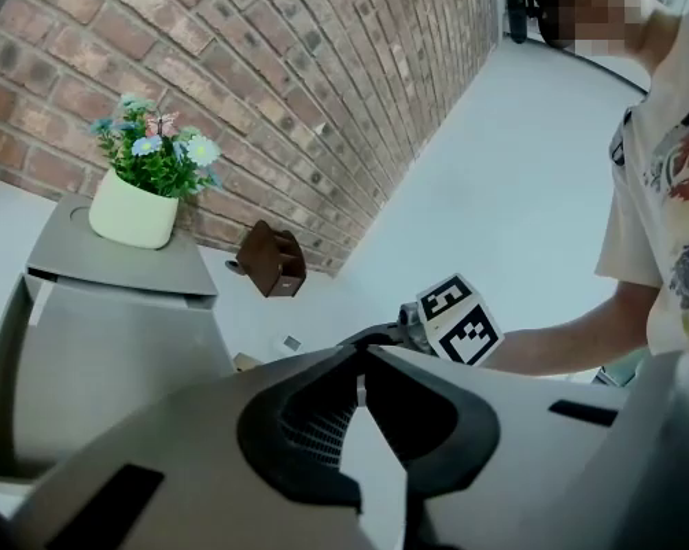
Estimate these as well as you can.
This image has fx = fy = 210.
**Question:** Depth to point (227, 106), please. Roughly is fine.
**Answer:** roughly 290 mm

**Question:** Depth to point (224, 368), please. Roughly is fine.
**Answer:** roughly 216 mm

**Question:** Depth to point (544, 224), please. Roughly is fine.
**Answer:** roughly 613 mm

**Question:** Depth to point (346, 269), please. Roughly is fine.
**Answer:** roughly 985 mm

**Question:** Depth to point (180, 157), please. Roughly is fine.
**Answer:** roughly 208 mm

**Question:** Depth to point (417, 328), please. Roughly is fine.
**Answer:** roughly 213 mm

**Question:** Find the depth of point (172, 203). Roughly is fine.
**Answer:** roughly 240 mm

